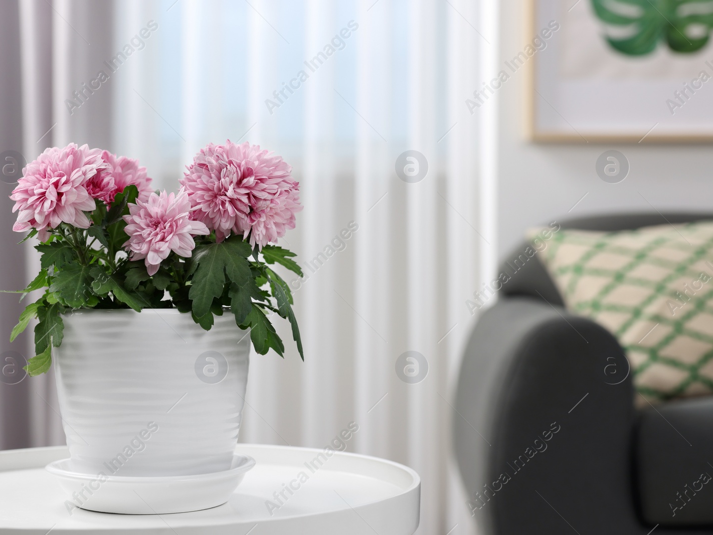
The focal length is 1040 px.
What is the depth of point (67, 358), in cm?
79.0
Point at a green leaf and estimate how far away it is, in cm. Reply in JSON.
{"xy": [286, 307], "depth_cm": 82.6}
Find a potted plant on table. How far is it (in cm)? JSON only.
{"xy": [155, 298], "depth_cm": 81.5}
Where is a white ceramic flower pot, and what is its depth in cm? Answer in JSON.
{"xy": [150, 392], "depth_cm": 77.2}
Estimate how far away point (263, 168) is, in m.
0.802
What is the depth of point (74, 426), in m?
0.797
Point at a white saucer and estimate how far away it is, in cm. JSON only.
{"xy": [149, 489], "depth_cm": 77.3}
